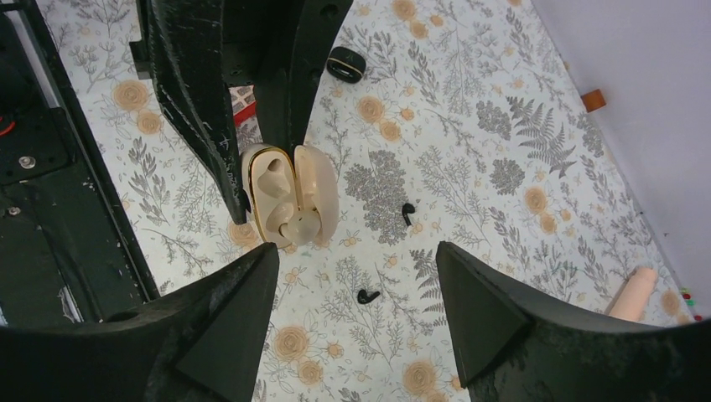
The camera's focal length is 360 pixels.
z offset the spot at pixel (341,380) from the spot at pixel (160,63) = 284 mm
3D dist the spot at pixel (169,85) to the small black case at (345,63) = 352 mm
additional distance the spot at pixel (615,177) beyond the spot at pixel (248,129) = 139 mm
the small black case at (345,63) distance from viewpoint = 491 mm
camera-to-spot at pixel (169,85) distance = 174 mm
